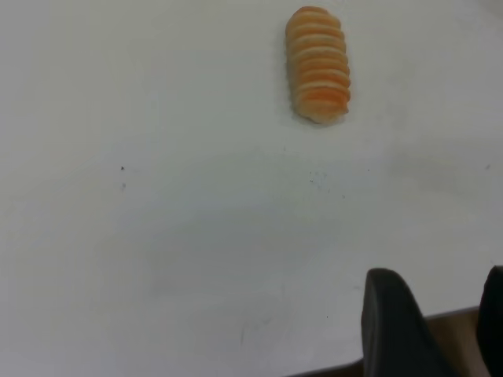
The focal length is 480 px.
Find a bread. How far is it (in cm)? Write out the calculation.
Location: (318, 71)
Opposite edges: (288, 67), (347, 62)
Span in pixels = sqrt((347 - 288)^2 + (67 - 62)^2) = 59 px
Actual span ≈ 6.3 cm
Distance = focal length * actual span / span in pixels = 480 * 6.3 / 59 = 51.3 cm
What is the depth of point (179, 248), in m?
0.452
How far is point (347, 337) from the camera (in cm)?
42.4
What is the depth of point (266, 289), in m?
0.436
